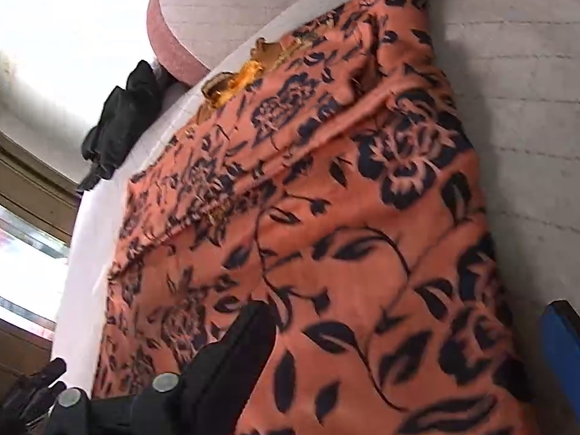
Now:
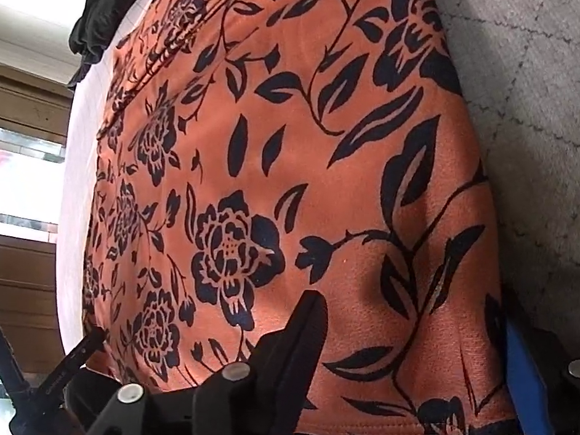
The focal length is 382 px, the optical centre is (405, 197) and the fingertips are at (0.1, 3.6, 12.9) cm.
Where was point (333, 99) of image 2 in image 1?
[394, 371]
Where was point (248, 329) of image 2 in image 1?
out of view
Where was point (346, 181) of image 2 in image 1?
out of view
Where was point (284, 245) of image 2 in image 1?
out of view
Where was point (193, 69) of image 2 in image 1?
[222, 264]
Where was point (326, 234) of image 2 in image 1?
out of view
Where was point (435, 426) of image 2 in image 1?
out of view
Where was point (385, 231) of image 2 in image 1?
out of view
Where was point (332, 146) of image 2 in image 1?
[396, 420]
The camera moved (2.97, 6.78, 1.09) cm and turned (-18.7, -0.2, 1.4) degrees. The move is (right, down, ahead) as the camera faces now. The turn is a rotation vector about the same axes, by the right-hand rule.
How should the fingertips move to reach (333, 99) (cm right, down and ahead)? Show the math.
Match in image 1: (394, 371)
Lens distortion: too large to triangulate
Estimated depth: about 16.3 cm
Right of the camera: about -3.2 cm
Down from the camera: about -4.4 cm
From the fingertips = (right, down, depth) - fingertips = (-3.2, -4.4, 16.3) - (0.1, 3.6, 12.9) = (-3.3, -8.0, 3.4) cm
If I closed now, would that point be between the fingertips? no
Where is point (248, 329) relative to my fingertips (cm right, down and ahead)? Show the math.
Match in image 1: out of view, so can't triangulate
Estimated depth: about 17.0 cm
Right of the camera: about -7.8 cm
Down from the camera: about 6.5 cm
From the fingertips = (right, down, depth) - fingertips = (-7.8, 6.5, 17.0) - (0.1, 3.6, 12.9) = (-7.9, 2.9, 4.1) cm
If I closed now, would that point be between the fingertips? no
